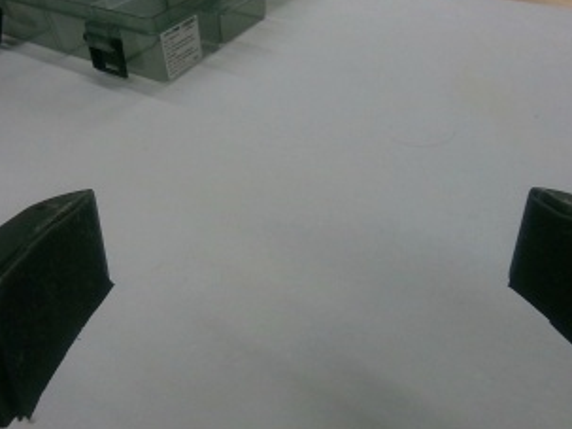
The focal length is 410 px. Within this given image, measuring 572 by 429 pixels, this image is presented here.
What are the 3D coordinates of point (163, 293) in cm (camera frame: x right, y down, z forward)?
(-4.7, 3.0, 15.7)

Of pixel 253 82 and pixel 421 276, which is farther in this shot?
pixel 253 82

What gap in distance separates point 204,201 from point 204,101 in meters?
0.087

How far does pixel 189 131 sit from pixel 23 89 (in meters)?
0.125

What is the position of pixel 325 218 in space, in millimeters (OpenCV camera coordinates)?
(17, 2, 183)

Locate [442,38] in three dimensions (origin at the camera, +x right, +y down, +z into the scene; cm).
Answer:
(11.6, -13.0, 30.5)

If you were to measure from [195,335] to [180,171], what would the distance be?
91 mm

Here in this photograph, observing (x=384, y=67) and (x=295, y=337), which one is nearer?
(x=295, y=337)

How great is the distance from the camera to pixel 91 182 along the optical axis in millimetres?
200

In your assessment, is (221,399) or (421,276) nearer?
(221,399)

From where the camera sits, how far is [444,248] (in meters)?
0.170

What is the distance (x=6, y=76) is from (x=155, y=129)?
0.433 ft

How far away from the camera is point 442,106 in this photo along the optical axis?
0.242 metres

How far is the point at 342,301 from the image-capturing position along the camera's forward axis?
0.154m

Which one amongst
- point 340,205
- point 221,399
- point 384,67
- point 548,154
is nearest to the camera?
point 221,399

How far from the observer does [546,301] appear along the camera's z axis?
8.2 centimetres

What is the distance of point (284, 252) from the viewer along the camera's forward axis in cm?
17.0

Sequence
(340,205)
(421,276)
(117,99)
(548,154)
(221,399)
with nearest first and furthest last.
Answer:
(221,399) < (421,276) < (340,205) < (548,154) < (117,99)

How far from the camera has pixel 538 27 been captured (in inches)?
12.33

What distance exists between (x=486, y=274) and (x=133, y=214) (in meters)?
0.151

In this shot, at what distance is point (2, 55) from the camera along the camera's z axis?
0.294m

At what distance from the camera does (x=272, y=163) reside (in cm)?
20.9

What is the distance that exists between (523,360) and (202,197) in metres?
0.142
